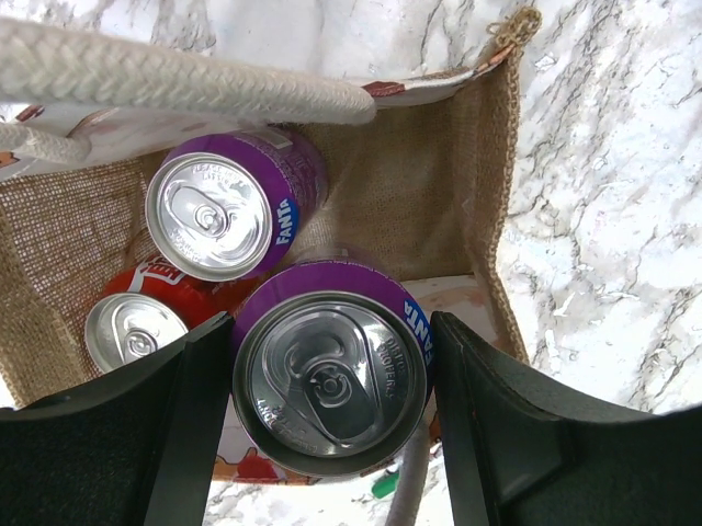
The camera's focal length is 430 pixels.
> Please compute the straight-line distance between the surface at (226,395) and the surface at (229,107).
About 8.8 centimeters
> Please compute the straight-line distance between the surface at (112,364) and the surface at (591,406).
About 21.2 centimeters
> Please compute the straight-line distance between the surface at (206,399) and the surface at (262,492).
About 32.2 centimeters
